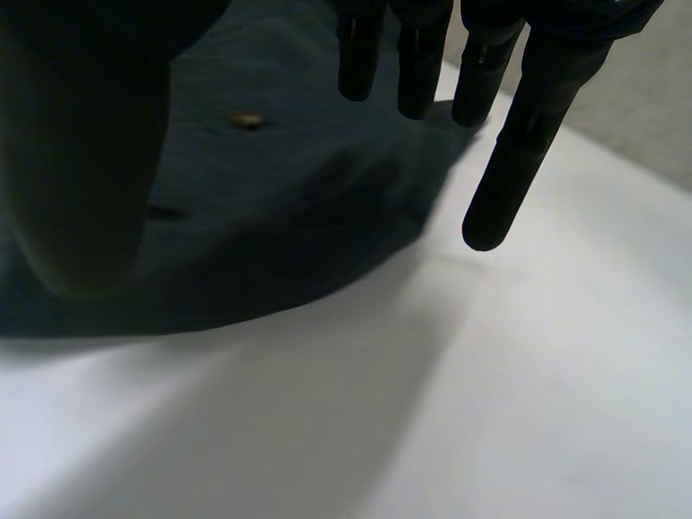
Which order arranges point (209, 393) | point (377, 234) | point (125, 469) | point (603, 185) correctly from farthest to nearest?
point (603, 185) → point (377, 234) → point (209, 393) → point (125, 469)

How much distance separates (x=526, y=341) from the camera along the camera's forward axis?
0.212m

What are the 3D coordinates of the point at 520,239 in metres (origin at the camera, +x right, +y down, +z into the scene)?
(0.123, -0.011, 0.293)

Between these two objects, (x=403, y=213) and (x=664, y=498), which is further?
(x=403, y=213)

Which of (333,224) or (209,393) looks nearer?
(209,393)

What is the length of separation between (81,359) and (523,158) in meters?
0.145

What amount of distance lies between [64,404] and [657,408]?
253 millimetres

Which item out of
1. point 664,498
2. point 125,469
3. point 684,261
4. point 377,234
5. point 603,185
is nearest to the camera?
point 125,469

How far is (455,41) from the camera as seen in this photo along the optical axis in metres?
0.670

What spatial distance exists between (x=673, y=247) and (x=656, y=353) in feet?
0.657

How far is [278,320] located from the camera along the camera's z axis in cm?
17.1

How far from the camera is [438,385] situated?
0.565 feet

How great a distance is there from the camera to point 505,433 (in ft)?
0.542

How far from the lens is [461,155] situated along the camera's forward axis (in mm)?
360

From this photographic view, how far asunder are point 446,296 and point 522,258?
8.6cm

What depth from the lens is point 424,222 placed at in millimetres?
265

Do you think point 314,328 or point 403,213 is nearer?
point 314,328

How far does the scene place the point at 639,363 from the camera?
23.0 centimetres

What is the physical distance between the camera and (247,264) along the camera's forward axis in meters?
0.185

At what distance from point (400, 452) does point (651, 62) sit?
0.648m

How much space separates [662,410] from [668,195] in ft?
1.450

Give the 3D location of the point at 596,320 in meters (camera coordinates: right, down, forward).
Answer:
(0.149, 0.038, 0.248)

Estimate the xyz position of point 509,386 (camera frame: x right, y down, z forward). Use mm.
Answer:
(73, 57, 184)
